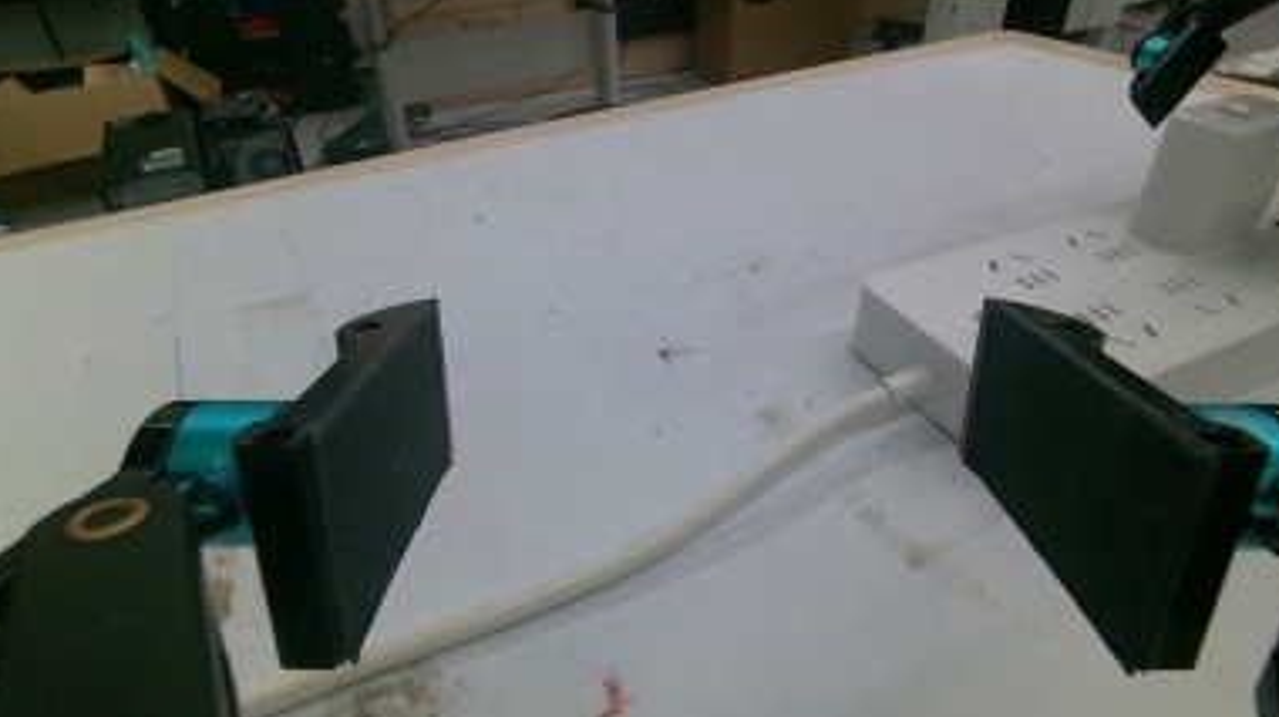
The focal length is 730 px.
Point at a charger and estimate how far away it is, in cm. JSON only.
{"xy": [1216, 169], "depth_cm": 26.3}
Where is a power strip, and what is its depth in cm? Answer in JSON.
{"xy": [1109, 294], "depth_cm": 25.7}
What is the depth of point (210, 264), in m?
0.357
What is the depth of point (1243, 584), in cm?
19.5
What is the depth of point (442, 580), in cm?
20.5
